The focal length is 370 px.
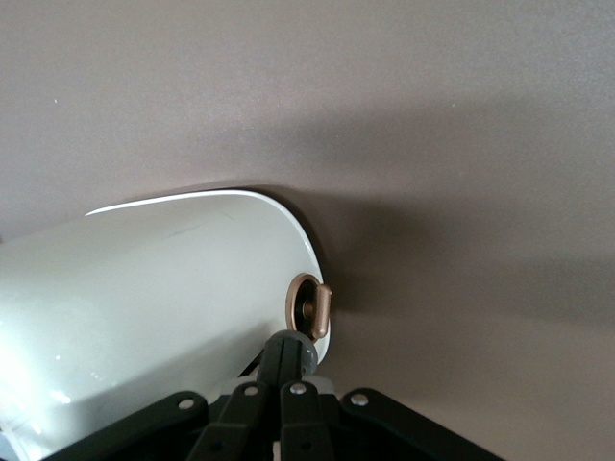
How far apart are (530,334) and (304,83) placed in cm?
18.8

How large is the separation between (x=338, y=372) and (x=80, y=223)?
0.679 feet

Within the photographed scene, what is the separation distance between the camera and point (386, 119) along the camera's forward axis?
0.20 metres

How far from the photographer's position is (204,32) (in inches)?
8.79

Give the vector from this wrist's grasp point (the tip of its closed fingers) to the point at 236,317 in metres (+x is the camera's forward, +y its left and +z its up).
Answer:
(0.002, 0.022, 0.017)

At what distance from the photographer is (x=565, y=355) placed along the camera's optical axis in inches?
7.77

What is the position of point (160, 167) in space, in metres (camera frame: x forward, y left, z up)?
(0.272, 0.111, 0.047)

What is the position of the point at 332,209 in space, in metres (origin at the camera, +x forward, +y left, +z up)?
(0.226, -0.013, 0.013)

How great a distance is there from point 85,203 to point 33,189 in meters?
0.07

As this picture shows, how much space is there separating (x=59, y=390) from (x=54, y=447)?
1.6 centimetres

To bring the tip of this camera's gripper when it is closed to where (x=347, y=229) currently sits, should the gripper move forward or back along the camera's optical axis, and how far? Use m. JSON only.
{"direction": "forward", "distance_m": 0.072}

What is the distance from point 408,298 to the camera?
0.22 m

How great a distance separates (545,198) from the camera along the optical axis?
0.584ft

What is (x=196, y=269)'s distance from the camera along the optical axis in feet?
0.51

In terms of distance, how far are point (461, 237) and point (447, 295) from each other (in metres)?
0.04

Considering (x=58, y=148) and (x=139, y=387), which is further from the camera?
(x=58, y=148)

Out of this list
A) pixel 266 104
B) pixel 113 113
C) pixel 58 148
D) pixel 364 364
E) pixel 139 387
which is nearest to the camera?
pixel 139 387

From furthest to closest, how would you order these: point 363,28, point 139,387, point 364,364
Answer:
point 364,364, point 363,28, point 139,387

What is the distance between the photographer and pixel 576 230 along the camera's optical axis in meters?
0.18

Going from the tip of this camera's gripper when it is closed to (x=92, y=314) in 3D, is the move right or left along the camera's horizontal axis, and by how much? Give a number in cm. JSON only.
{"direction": "left", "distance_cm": 6.2}

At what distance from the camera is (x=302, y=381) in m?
0.11

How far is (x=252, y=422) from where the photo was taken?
96mm

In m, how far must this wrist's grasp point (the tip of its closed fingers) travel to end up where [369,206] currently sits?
0.10

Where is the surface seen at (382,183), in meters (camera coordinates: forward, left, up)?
(0.208, -0.040, 0.027)

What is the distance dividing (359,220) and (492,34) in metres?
0.11

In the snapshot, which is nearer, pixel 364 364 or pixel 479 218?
pixel 479 218

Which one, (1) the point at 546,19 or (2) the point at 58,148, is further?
(2) the point at 58,148
